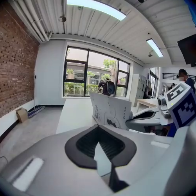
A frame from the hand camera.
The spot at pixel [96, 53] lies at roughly 7.9 feet from the camera.
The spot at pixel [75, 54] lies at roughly 6.9 feet from the camera.
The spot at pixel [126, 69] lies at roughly 10.6 feet from the camera.
